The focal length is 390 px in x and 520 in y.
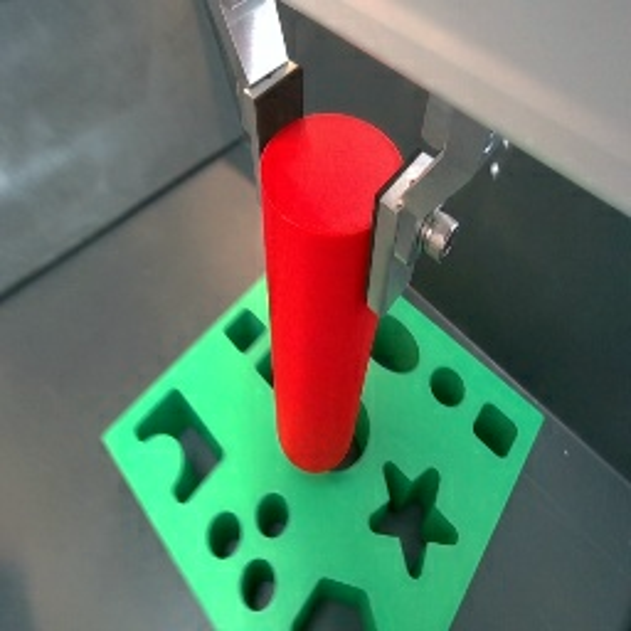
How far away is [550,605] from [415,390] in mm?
144

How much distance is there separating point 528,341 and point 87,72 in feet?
1.698

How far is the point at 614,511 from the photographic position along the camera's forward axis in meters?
0.298

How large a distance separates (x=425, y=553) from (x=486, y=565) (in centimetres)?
7.5

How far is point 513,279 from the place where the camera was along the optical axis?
32.5 cm

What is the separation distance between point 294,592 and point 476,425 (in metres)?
0.173

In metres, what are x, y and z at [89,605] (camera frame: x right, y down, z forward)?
(-0.154, 0.153, 0.269)

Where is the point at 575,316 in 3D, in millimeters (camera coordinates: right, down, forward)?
(209, 1, 298)

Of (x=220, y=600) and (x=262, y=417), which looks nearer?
(x=220, y=600)

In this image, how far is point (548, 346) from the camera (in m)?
0.322

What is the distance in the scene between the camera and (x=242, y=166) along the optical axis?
0.508m

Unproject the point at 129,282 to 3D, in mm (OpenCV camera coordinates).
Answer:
(-193, -27, 413)

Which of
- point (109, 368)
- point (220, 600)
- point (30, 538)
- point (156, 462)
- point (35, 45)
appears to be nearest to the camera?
point (220, 600)

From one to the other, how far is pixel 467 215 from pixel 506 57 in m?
0.294

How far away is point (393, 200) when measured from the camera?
115 mm

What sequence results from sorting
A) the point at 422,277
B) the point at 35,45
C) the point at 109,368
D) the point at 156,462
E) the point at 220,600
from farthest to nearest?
the point at 35,45 → the point at 422,277 → the point at 109,368 → the point at 156,462 → the point at 220,600

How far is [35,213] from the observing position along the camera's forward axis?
0.418 meters

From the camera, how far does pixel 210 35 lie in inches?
20.25

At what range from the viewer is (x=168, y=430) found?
31.0 centimetres

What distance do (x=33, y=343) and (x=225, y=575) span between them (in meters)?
0.280

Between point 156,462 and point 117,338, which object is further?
point 117,338

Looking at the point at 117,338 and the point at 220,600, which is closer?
the point at 220,600

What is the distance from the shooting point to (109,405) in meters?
0.343
